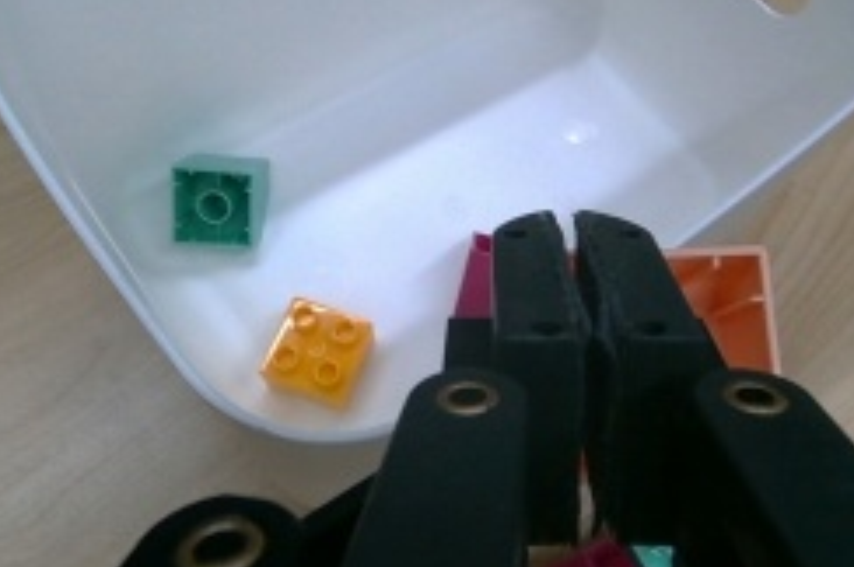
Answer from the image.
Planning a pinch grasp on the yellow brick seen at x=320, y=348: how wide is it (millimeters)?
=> My estimate is 34 mm.
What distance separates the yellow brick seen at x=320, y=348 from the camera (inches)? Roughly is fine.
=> Its depth is about 11 in.
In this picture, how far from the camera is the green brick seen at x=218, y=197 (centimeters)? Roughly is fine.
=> About 30 cm.
